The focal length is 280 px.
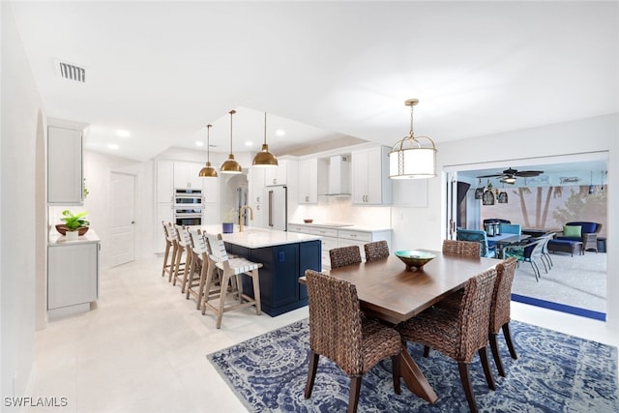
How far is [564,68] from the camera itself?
209 centimetres

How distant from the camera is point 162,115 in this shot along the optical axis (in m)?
3.27

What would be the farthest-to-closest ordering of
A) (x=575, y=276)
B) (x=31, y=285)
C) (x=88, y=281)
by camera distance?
(x=575, y=276), (x=88, y=281), (x=31, y=285)

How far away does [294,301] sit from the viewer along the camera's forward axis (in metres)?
3.55

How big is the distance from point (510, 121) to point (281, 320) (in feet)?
12.0

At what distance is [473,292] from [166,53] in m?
2.59

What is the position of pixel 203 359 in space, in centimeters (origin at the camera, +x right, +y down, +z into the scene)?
(-92, 133, 242)

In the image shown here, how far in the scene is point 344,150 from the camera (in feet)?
18.1

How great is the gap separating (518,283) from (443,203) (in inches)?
75.9

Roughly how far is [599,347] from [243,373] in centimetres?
328

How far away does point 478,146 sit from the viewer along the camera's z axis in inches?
164

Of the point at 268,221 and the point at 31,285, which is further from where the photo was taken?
the point at 268,221

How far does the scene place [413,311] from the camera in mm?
1581

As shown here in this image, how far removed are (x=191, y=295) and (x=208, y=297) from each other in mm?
722

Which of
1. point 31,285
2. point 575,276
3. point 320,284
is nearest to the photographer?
point 320,284

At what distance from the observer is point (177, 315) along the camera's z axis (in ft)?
10.9

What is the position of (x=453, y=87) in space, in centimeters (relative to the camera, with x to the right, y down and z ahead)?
(126, -105, 245)

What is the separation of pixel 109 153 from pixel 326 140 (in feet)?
14.4

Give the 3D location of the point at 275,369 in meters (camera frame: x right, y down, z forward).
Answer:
(-0.28, 1.34, 2.27)

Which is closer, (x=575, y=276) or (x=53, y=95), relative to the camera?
(x=53, y=95)

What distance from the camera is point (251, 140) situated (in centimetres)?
592

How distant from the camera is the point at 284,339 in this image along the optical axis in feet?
9.02

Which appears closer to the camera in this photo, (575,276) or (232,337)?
(232,337)
